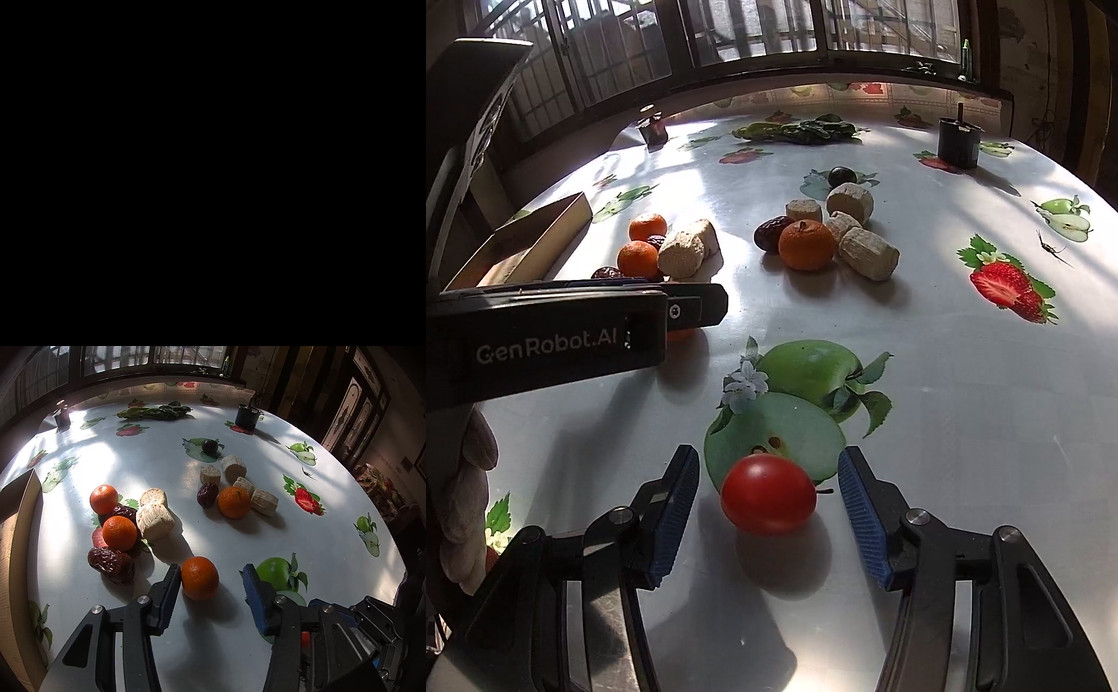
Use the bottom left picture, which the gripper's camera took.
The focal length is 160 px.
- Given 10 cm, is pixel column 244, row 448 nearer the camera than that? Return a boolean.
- False
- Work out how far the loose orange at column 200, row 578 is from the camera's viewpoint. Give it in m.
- Approx. 0.104 m.
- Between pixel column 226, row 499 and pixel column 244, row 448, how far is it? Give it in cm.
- Approx. 18.2 cm.
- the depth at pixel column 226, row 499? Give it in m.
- Approx. 0.163 m.
